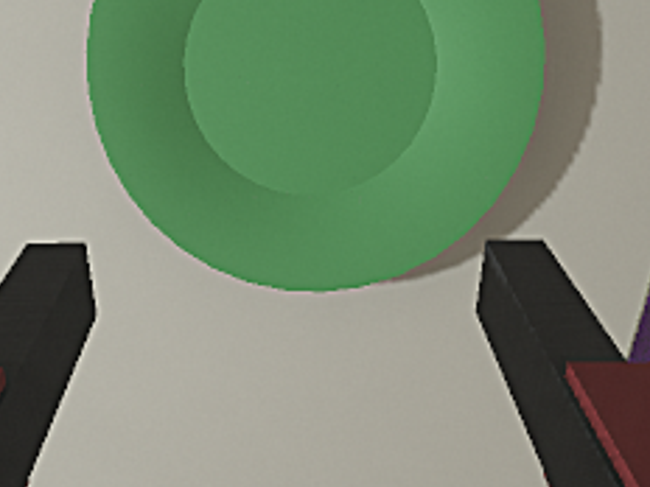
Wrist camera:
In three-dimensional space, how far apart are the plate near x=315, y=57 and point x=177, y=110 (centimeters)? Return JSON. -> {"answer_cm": 7.5}
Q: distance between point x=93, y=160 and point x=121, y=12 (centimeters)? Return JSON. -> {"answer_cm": 8.0}
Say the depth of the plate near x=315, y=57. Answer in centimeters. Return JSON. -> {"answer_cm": 31.6}
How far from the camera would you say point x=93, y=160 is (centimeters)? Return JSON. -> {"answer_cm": 34.6}
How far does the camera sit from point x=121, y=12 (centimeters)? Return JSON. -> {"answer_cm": 31.3}
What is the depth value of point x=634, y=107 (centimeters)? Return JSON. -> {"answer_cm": 30.9}
